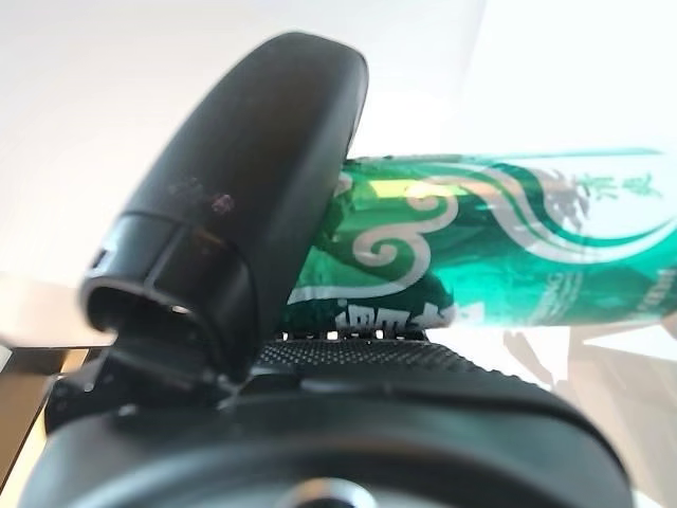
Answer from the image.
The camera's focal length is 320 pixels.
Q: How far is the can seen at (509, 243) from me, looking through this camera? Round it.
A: Looks like 9 centimetres.
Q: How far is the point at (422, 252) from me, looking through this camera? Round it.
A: Looks like 9 centimetres.
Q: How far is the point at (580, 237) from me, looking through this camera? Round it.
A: Looks like 9 centimetres.
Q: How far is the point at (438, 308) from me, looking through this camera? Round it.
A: Looks like 10 centimetres.
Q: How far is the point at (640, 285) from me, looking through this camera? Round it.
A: Looks like 10 centimetres.
